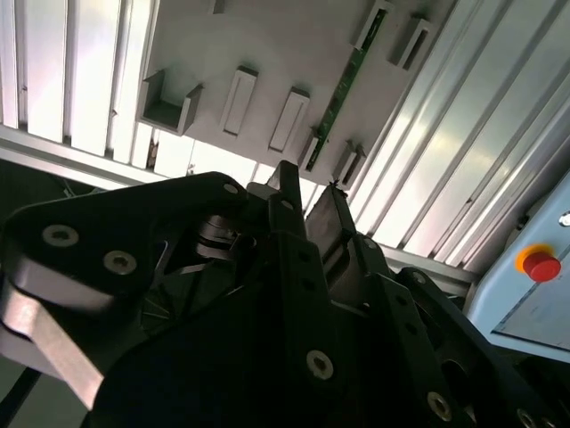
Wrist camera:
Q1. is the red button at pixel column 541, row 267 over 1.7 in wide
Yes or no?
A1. No

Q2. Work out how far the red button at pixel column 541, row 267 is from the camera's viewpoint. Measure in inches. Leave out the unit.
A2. 13.1

